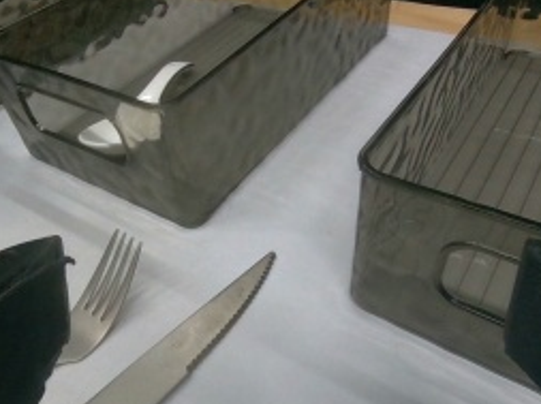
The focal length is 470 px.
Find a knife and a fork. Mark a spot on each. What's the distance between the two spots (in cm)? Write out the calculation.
Knife: pixel (125, 402), depth ≈ 18.4 cm
Fork: pixel (93, 315), depth ≈ 21.2 cm
Offset in the image plane ≈ 3.7 cm
Depth offset = 21.2 − 18.4 = 2.8 cm
Total distance = √(offset in the image plane² + depth offset²) = √(3.7² + 2.8²) = 4.6 cm
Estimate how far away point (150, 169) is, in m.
0.23
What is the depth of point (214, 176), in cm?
24.1
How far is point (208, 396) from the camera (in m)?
0.18
